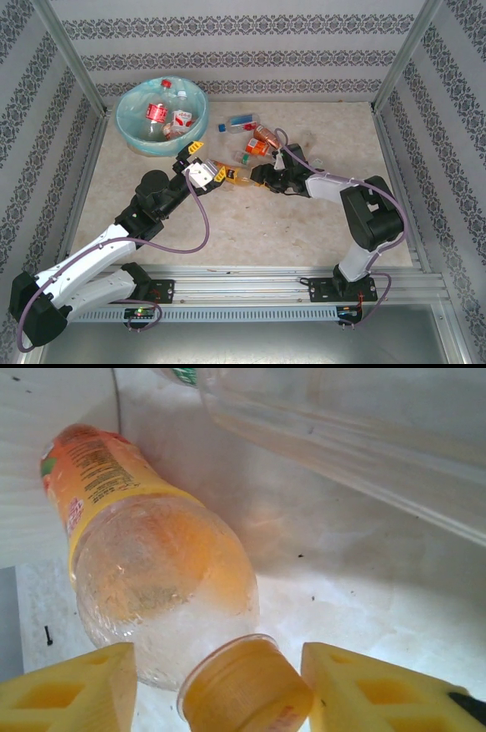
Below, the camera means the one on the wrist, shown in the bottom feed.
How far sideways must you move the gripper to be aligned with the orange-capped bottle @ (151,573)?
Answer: Left: 2.0 centimetres.
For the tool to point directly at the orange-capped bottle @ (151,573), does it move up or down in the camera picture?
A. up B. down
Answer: A. up
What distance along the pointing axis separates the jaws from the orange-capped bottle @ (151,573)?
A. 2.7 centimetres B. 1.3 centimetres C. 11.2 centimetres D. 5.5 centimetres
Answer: B. 1.3 centimetres
